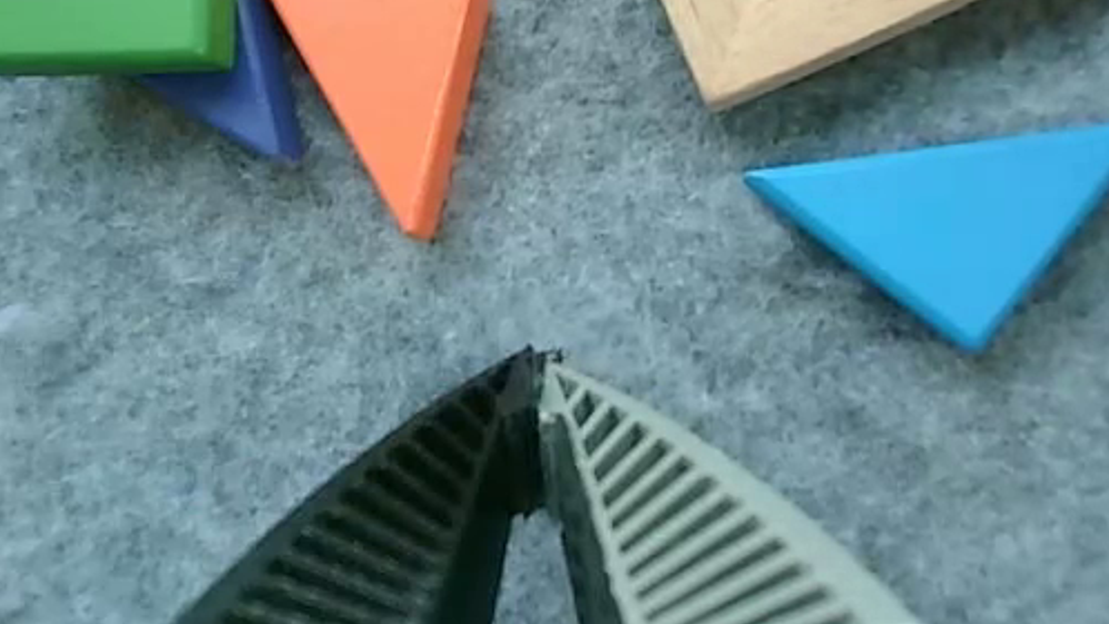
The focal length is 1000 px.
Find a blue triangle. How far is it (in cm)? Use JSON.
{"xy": [963, 219], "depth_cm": 11.2}
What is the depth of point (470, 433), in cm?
11.2
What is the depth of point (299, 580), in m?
0.09
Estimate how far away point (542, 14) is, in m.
0.13
